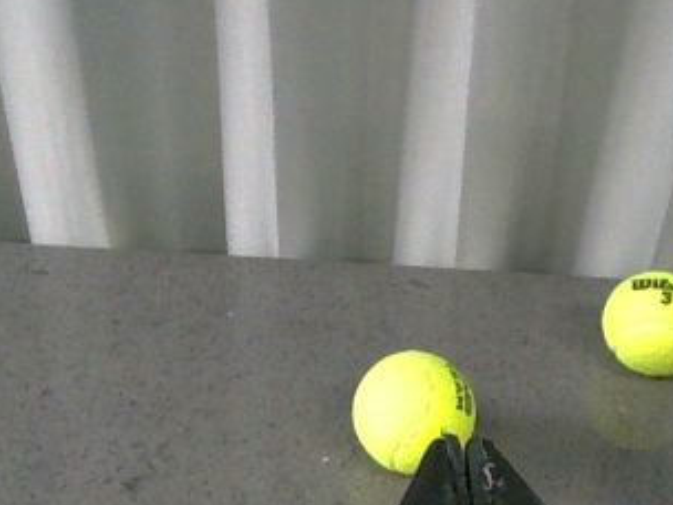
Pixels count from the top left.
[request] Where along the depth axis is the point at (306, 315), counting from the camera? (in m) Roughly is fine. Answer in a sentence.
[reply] Relative to the camera, the point at (306, 315) sits at a depth of 0.63 meters.
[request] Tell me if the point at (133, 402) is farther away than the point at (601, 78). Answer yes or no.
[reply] no
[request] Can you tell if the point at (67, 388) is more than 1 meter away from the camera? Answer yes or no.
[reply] no
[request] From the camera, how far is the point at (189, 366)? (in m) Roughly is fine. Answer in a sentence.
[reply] The camera is separated from the point at (189, 366) by 0.57 meters.
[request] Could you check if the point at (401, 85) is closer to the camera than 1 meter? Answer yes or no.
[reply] yes
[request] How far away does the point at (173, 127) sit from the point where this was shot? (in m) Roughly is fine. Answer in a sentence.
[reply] The camera is separated from the point at (173, 127) by 0.68 meters.
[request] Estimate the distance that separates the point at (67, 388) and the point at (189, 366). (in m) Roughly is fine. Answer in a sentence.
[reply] The point at (189, 366) lies at a distance from the point at (67, 388) of about 0.08 meters.
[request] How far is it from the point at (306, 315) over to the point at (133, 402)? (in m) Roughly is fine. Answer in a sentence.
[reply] The Euclidean distance from the point at (306, 315) to the point at (133, 402) measures 0.15 meters.
